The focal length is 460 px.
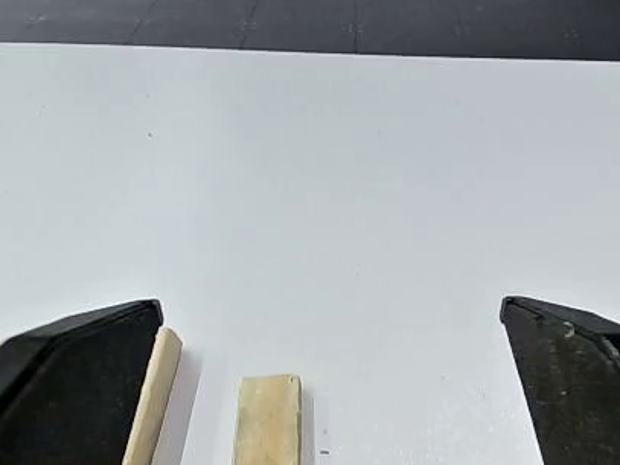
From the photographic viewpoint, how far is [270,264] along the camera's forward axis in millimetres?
265

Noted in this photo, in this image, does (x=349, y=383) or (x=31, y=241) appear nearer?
(x=349, y=383)

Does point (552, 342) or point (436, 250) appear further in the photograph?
point (436, 250)

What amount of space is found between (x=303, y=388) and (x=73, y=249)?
16.6 centimetres

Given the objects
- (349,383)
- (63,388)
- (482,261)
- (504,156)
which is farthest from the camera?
(504,156)

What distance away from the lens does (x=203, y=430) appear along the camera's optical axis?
0.193m

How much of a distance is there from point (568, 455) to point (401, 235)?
213mm

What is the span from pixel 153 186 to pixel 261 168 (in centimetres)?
7.4

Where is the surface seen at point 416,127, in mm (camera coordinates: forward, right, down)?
(361, 81, -78)

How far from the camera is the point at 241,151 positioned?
1.132 ft

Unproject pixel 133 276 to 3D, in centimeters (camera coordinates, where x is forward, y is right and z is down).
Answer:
(26.1, -9.9, 2.5)

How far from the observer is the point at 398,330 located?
0.755 ft

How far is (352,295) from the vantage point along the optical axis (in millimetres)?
248

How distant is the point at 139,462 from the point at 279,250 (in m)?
0.136

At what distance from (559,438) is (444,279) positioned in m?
0.183

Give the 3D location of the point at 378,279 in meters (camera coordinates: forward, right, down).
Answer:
(0.255, 0.038, 0.026)

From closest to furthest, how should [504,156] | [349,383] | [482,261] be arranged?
[349,383] → [482,261] → [504,156]

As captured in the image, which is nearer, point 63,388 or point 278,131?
point 63,388

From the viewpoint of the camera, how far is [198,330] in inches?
9.19

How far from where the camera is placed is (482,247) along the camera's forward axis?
271mm

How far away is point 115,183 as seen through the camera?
321 millimetres

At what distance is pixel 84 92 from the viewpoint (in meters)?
0.408

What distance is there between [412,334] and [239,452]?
0.100 metres
